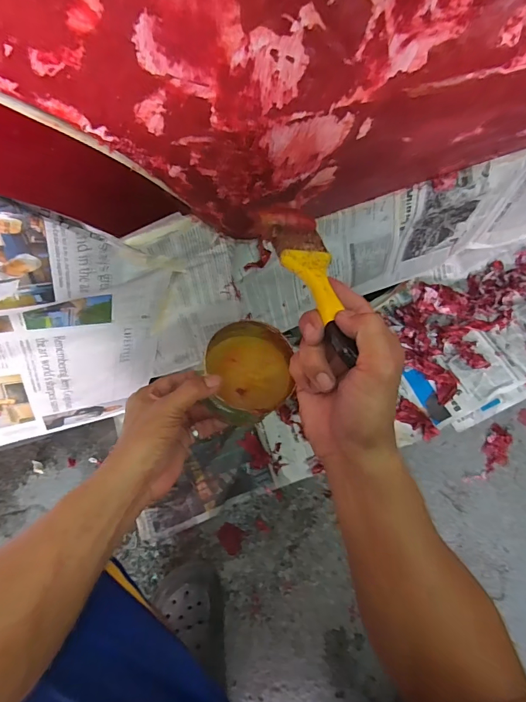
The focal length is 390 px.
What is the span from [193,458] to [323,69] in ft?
2.068

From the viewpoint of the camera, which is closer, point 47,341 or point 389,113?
point 389,113

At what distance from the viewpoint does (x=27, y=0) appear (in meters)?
0.182

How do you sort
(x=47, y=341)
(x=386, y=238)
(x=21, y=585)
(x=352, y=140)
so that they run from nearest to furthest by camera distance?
(x=21, y=585) < (x=352, y=140) < (x=47, y=341) < (x=386, y=238)

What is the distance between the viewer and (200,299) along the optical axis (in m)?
0.489

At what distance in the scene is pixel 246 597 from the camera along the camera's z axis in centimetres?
63.7

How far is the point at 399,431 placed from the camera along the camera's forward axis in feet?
2.364

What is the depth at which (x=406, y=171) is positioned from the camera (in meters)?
0.460

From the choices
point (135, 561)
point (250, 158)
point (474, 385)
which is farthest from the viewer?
point (474, 385)

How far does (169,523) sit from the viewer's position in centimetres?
68.6

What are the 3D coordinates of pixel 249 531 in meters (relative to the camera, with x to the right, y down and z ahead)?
(-0.024, 0.313, 0.674)

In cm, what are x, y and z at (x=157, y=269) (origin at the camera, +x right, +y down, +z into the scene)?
(-11.1, -8.6, 41.2)

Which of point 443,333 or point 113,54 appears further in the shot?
point 443,333

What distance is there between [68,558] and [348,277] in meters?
0.483

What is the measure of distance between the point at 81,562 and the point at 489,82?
0.528m

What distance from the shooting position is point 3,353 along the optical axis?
443 millimetres

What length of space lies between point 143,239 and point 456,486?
0.656 metres

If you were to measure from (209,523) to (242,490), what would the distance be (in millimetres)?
77

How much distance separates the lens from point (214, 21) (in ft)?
0.739

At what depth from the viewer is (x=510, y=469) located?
0.700 metres

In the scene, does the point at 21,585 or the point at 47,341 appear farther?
the point at 47,341

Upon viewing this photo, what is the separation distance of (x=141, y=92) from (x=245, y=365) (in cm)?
26.8

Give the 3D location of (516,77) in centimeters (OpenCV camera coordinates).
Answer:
(23.0, -24.8, 35.3)
